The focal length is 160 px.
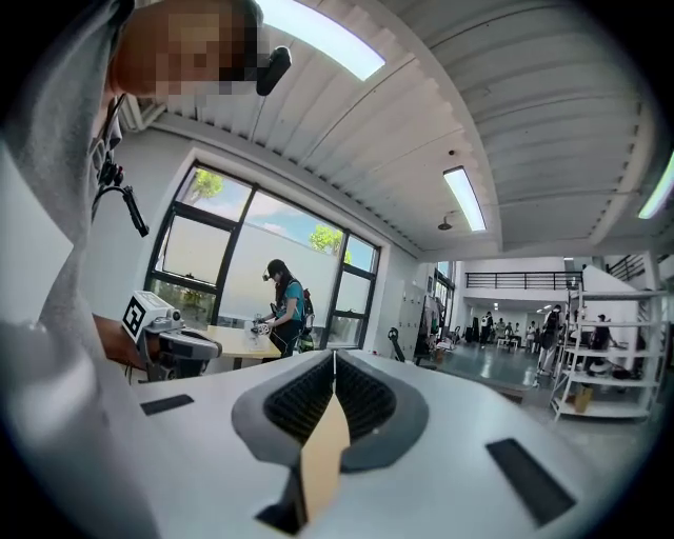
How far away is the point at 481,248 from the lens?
2.581 metres

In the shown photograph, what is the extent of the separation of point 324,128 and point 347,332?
312.6cm

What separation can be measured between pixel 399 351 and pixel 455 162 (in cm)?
252.0

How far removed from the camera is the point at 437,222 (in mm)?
2503

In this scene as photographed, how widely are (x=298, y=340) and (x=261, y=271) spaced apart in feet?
3.491

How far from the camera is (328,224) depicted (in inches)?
105.71

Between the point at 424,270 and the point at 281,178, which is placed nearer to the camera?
the point at 281,178

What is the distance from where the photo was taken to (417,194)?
198.3 centimetres

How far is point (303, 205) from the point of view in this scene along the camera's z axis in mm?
2335

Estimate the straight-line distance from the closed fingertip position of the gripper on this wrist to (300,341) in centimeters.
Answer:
180.1

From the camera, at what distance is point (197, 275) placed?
1582 mm

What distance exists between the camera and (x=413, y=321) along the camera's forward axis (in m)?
2.897

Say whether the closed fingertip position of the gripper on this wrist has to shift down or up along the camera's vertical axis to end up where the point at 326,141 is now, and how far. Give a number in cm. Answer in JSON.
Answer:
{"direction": "up", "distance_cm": 151.4}

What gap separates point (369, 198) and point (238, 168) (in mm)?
1906

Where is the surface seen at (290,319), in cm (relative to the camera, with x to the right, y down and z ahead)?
(-45.9, 47.1, 151.9)

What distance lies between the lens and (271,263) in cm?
157.0

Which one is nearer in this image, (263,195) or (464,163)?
(464,163)

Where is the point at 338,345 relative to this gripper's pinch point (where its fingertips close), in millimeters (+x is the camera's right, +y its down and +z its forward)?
(53, 1327, 2719)

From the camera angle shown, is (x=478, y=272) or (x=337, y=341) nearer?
(x=337, y=341)

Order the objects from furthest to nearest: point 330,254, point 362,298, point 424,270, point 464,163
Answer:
point 424,270, point 362,298, point 330,254, point 464,163

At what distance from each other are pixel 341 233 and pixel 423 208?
1.464 meters

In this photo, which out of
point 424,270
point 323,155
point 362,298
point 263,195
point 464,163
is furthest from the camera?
point 424,270

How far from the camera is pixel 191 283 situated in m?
1.526

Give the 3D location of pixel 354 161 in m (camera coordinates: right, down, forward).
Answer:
(0.223, -1.354, 1.703)

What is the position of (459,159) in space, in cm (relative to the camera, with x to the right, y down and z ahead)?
(131.5, -120.4, 122.3)

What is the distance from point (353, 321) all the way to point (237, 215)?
266.9cm

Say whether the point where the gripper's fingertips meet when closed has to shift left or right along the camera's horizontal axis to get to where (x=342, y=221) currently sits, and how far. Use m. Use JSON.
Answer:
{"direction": "right", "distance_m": 0.120}
